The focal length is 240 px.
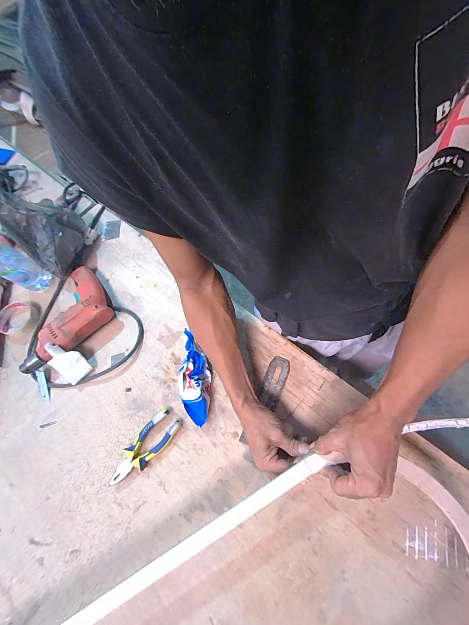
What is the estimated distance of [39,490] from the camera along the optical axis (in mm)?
448

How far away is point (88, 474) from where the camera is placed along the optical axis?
45.9 cm

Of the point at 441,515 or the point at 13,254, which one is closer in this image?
the point at 441,515

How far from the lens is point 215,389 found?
496 mm

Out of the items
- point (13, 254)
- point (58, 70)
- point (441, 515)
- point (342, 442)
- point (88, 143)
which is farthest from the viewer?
point (13, 254)

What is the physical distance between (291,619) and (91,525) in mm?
360

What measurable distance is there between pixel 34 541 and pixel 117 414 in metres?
0.239

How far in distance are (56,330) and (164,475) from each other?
365 mm

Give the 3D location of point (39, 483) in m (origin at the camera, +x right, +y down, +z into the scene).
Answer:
(-0.369, 0.325, 0.452)

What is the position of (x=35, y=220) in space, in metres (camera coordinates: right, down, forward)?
(-0.433, -0.200, 0.519)

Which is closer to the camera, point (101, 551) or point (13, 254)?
point (101, 551)

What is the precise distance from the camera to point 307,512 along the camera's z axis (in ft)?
1.354

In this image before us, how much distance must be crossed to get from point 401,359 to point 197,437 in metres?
0.379

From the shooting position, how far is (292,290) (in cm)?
36.1

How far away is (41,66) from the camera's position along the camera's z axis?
0.177 metres

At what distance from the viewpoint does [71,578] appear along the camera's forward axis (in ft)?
1.319

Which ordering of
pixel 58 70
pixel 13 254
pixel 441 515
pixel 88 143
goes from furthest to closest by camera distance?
1. pixel 13 254
2. pixel 441 515
3. pixel 88 143
4. pixel 58 70

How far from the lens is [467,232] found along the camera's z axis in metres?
0.220

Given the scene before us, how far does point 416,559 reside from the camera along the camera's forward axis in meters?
0.377

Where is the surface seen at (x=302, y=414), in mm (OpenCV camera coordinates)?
(133, 201, 468)

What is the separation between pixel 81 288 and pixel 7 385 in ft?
0.879

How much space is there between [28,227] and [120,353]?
34.4 cm
